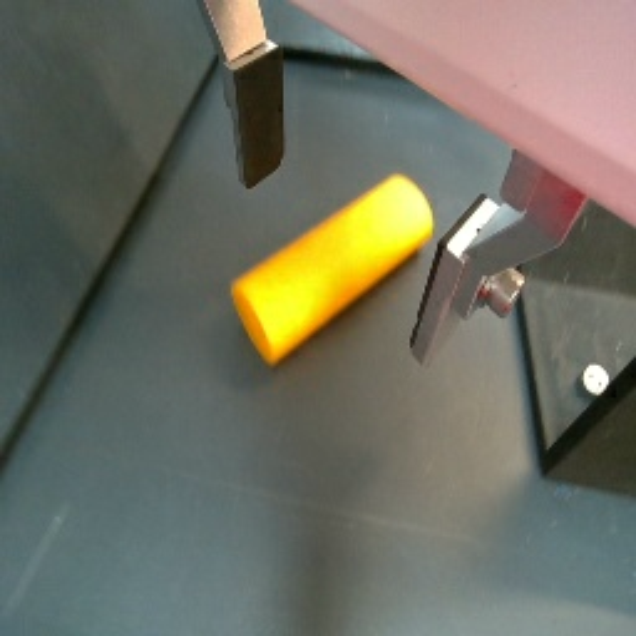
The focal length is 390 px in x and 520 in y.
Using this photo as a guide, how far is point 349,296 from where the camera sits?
0.179 metres

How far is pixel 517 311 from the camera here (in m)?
0.192

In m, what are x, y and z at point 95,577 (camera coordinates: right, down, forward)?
(-0.075, 0.067, 0.134)

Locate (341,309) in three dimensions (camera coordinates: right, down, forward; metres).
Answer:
(0.014, -0.004, 0.181)

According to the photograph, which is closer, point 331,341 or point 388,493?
point 388,493

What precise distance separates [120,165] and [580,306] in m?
0.242

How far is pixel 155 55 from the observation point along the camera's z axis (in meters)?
0.243

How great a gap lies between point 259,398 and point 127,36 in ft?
0.609

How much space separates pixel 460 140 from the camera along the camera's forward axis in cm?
26.1

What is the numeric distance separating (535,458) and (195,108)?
0.257m

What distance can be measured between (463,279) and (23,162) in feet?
0.613

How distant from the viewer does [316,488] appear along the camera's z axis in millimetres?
151

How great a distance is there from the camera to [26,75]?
7.06 inches

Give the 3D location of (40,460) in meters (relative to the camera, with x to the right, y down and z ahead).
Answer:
(-0.107, 0.042, 0.152)

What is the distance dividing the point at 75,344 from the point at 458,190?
0.218m

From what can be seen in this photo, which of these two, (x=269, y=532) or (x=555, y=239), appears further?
(x=269, y=532)

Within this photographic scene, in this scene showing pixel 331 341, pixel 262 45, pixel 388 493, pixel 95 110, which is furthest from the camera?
pixel 95 110

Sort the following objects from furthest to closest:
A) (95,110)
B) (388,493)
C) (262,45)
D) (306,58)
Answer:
1. (306,58)
2. (95,110)
3. (388,493)
4. (262,45)

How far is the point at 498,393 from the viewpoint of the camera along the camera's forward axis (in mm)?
172

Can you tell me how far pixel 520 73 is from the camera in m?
0.058

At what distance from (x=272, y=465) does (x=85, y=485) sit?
0.235 ft

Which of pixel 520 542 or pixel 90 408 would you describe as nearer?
pixel 520 542

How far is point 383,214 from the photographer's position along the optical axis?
189 millimetres
